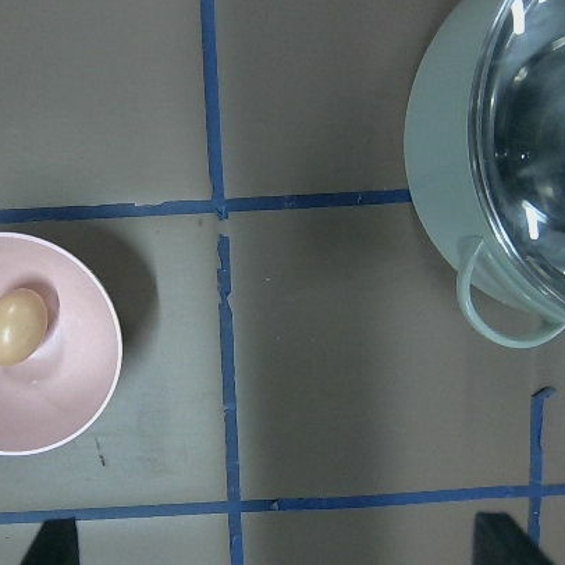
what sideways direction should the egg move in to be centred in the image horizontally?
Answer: right
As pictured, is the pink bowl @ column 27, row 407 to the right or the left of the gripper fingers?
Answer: left
